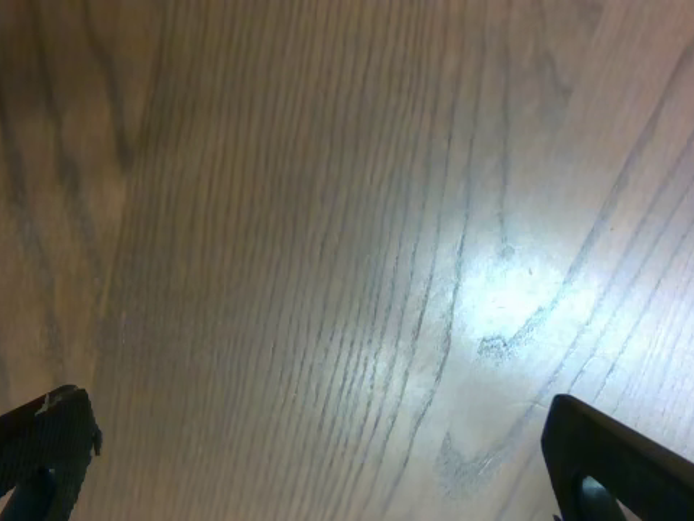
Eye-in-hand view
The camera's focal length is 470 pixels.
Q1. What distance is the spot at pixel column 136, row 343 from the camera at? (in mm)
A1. 207 mm.

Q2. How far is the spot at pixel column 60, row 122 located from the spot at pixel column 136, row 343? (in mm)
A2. 99 mm.

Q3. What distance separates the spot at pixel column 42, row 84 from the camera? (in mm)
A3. 173 mm.

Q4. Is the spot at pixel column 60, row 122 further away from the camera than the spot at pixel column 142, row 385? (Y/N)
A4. N.

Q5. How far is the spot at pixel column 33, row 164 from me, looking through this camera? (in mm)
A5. 179 mm.

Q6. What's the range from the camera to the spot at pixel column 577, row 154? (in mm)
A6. 228 mm.

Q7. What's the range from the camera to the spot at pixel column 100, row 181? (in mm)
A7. 187 mm.

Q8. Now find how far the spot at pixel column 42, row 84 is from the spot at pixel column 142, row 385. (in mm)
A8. 135 mm.

